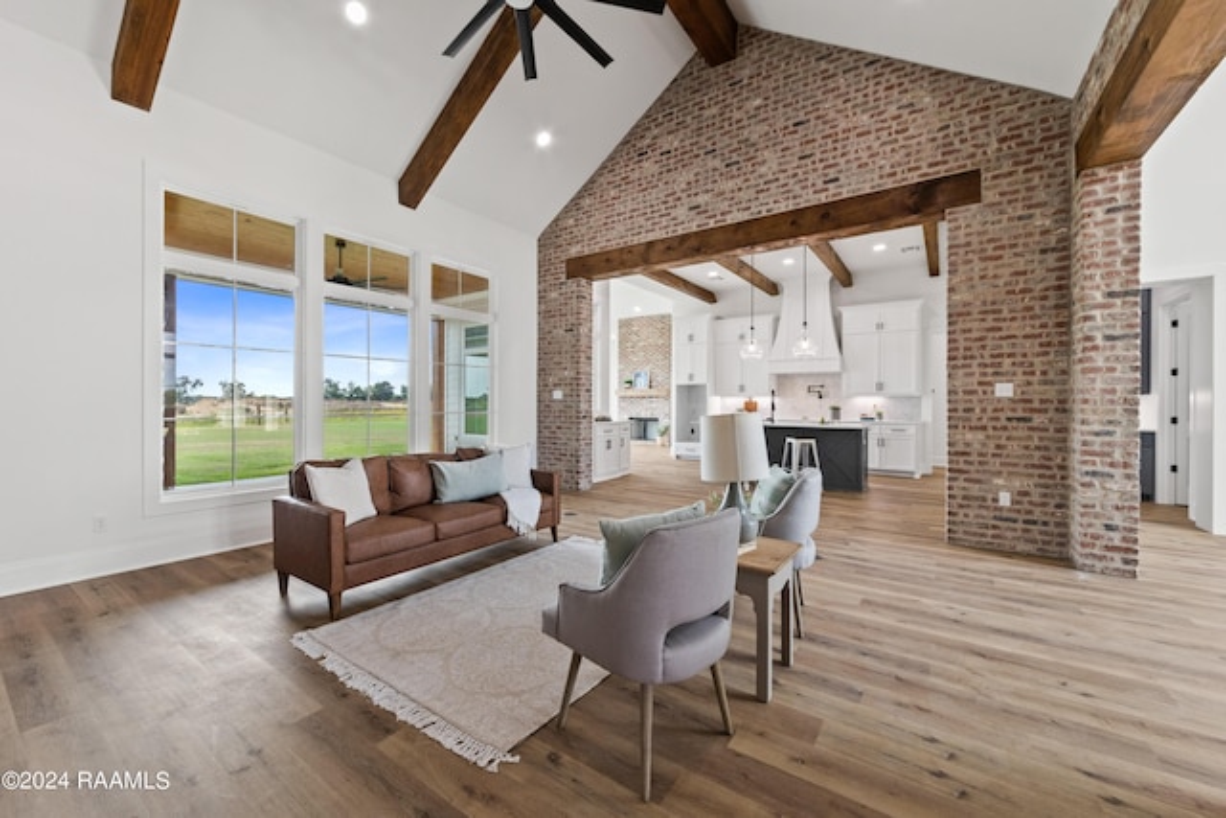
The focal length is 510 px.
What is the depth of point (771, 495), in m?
2.957
